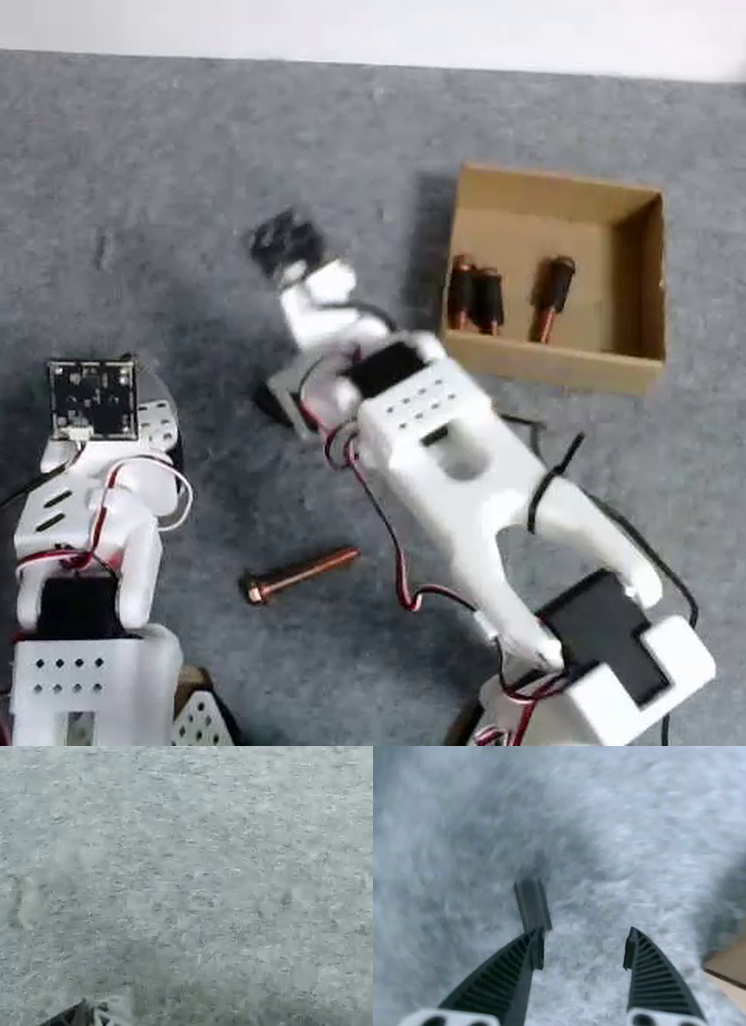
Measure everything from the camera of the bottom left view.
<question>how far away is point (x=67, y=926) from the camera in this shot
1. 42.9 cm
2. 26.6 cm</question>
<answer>2.</answer>
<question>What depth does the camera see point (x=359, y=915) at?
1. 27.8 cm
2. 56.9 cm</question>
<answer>1.</answer>
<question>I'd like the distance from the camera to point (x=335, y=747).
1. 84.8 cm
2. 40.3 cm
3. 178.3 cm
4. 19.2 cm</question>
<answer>2.</answer>
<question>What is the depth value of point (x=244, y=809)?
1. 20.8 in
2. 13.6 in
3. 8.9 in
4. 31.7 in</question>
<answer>2.</answer>
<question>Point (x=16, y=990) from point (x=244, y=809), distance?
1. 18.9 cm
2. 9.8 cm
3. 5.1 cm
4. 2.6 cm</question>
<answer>1.</answer>
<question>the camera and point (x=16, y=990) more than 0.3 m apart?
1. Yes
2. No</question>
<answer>2.</answer>
